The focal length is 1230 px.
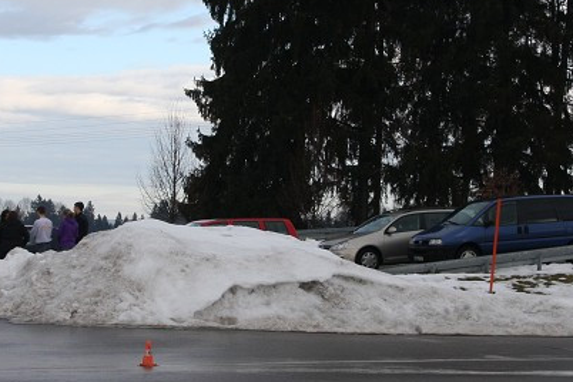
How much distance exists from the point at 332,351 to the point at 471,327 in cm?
483

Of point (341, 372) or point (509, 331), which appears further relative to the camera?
point (509, 331)

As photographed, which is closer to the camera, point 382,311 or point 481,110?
point 382,311

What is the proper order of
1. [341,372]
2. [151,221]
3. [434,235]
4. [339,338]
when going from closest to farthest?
[341,372], [339,338], [151,221], [434,235]

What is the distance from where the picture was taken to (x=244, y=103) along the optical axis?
4634 cm

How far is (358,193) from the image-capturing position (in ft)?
152

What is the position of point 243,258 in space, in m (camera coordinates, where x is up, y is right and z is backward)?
(-1.24, -0.79, -22.47)

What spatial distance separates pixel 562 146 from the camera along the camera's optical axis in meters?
46.9

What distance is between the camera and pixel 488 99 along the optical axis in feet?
153

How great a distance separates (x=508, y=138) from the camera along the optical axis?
4656 centimetres

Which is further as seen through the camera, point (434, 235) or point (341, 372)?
point (434, 235)

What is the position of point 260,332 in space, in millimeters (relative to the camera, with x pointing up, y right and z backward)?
(-2295, -426, -19872)

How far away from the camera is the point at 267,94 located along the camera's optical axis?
151 ft

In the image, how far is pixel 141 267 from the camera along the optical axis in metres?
21.8

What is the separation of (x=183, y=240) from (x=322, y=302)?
3.03 meters

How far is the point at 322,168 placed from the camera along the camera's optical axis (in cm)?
4567

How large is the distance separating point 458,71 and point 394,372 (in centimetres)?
3333

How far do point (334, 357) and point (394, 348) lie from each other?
1785 mm

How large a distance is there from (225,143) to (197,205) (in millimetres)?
2920

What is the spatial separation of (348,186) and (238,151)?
437 centimetres

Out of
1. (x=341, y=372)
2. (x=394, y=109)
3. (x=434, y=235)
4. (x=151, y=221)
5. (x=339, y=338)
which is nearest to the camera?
(x=341, y=372)

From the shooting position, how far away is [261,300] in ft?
70.1

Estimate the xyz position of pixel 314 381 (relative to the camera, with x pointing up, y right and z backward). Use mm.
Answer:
(-2123, 310, -13702)
